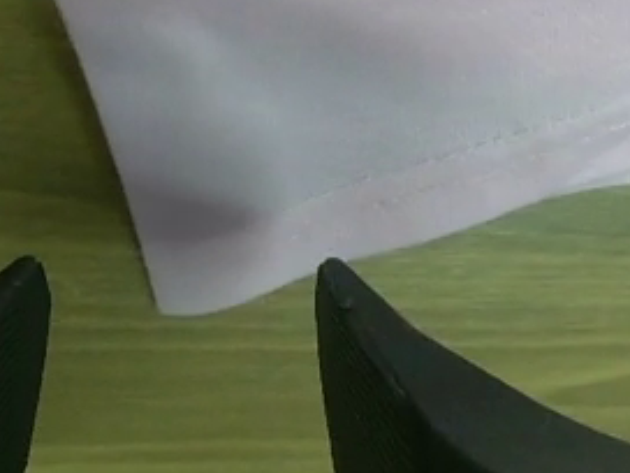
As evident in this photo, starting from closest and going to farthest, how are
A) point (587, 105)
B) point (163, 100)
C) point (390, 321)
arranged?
point (390, 321) < point (163, 100) < point (587, 105)

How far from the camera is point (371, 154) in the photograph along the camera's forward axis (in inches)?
6.71

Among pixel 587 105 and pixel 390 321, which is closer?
pixel 390 321

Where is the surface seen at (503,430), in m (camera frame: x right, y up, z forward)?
(0.016, -0.017, 0.083)

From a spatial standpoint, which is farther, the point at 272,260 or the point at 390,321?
the point at 272,260

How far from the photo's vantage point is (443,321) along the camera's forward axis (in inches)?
7.67

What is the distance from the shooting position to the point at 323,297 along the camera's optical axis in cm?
13.7

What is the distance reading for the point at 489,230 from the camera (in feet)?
0.61

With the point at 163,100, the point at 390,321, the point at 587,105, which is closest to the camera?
the point at 390,321

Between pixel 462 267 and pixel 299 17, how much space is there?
66 mm

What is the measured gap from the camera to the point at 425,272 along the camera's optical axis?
7.39 inches

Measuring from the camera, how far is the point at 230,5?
0.481ft

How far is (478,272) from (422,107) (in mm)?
41

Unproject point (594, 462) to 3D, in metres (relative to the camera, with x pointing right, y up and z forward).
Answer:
(0.021, -0.017, 0.073)

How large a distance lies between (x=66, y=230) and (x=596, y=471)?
114 millimetres

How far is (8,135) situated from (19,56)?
0.01 meters

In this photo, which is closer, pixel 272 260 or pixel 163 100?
pixel 163 100

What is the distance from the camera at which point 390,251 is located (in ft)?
0.60

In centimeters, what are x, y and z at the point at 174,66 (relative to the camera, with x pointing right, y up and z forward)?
(-2.4, 2.9, 15.1)

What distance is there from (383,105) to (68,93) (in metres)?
0.06

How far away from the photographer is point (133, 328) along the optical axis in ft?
0.57

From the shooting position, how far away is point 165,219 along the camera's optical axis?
16.5cm

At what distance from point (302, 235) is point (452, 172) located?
0.03 m
